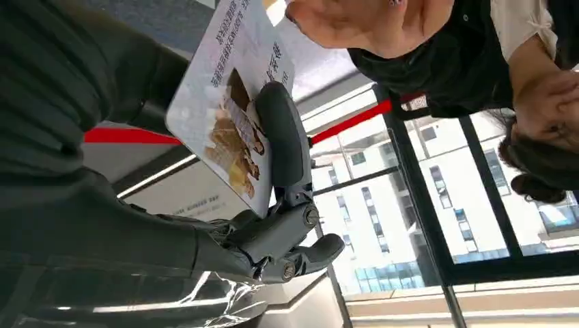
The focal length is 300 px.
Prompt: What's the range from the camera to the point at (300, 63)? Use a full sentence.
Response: The point at (300, 63) is at a depth of 2.576 m.

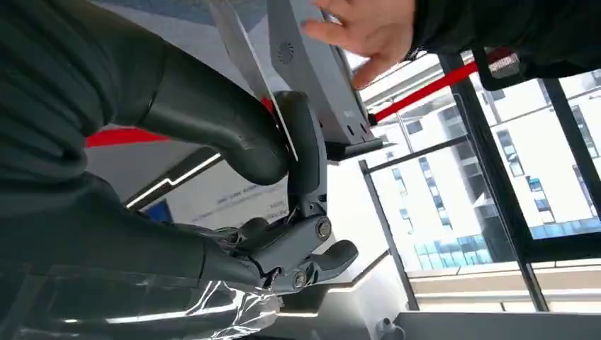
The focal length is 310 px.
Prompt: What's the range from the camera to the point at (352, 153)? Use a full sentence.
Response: The point at (352, 153) is at a depth of 1.163 m.

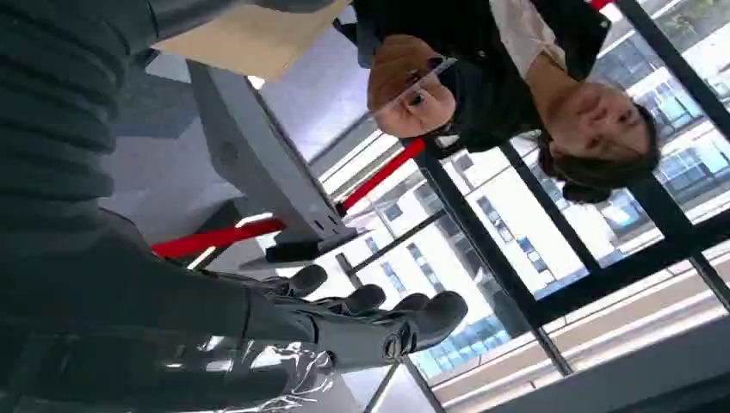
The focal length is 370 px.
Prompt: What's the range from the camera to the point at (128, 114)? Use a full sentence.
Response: The point at (128, 114) is at a depth of 1.690 m.

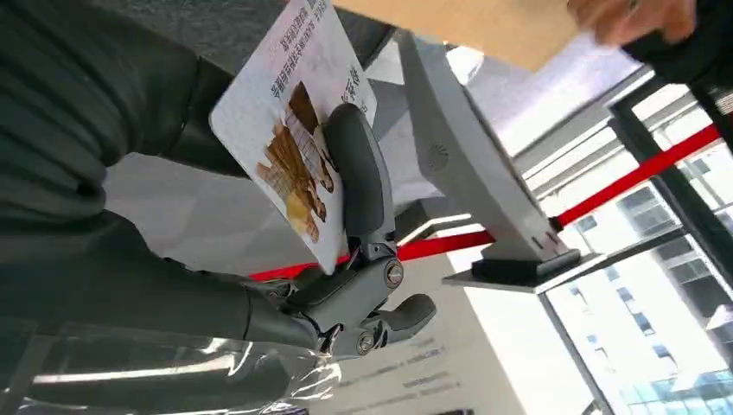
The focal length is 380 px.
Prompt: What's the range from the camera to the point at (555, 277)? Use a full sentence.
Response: The point at (555, 277) is at a depth of 1.014 m.

